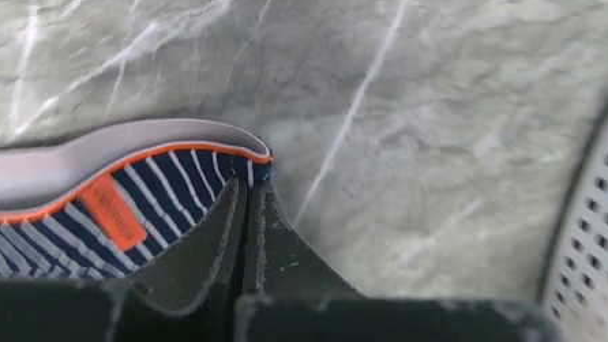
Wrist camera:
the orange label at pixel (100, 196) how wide 0.011 metres
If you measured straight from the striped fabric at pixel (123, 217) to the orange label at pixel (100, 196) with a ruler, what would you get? 0.012 metres
